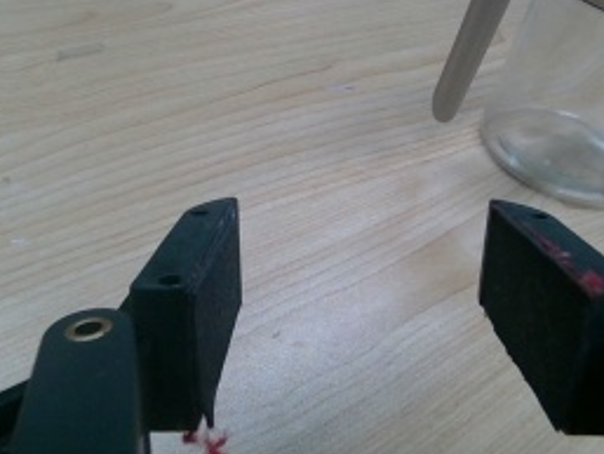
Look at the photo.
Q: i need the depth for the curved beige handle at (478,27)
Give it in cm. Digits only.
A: 17.6
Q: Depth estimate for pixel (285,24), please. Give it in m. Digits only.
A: 0.290
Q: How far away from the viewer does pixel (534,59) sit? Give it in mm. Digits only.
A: 192
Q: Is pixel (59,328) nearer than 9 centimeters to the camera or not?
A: Yes
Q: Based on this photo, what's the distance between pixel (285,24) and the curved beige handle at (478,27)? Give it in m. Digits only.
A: 0.142
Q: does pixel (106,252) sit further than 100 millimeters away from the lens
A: Yes
